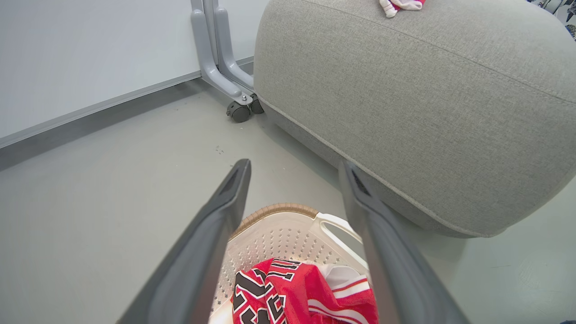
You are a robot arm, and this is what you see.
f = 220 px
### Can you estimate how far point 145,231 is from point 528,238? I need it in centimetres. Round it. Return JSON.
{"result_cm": 79}

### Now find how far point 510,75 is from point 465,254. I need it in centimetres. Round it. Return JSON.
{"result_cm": 36}

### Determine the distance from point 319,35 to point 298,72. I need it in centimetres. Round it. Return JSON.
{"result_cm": 7}

